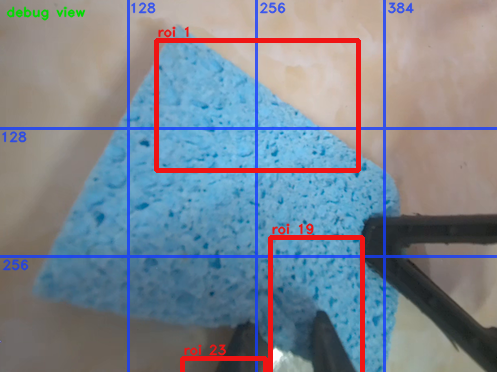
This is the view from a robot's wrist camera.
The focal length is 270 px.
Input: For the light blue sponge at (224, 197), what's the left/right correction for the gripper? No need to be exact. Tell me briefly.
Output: Close to 2 cm left.
